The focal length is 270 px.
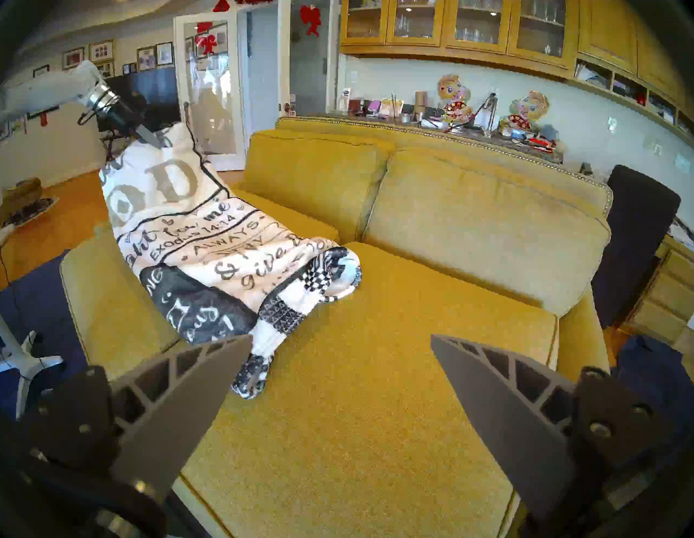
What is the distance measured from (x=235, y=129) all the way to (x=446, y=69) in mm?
2741

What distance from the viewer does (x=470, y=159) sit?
0.747 meters

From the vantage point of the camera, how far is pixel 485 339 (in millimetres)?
460

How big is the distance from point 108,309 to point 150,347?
153 mm

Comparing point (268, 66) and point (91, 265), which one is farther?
point (268, 66)

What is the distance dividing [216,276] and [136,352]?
20.9cm

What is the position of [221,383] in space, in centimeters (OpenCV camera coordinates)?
(-4.4, 4.0, 8.8)

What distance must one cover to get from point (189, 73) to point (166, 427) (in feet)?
14.429

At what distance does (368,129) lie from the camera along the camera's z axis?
1.003 metres

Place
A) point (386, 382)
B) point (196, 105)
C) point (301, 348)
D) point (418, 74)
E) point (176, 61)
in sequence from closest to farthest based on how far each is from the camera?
point (386, 382), point (301, 348), point (418, 74), point (176, 61), point (196, 105)

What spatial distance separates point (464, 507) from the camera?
0.253 metres

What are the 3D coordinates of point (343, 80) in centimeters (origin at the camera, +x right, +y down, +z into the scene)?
(-3.4, -178.0, 231.9)

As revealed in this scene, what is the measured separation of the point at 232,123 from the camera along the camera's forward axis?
331.9 cm

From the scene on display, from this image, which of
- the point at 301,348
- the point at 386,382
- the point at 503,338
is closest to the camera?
the point at 386,382

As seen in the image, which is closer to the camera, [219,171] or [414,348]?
[414,348]

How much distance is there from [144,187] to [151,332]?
38.6 cm

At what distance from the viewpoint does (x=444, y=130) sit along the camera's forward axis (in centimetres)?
160.7

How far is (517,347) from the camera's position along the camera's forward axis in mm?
451

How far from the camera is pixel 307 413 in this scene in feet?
1.112

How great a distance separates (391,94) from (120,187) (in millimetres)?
2279

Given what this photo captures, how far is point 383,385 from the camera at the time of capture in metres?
0.377

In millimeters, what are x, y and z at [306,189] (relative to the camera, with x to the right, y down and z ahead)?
(-141, -280, 916)
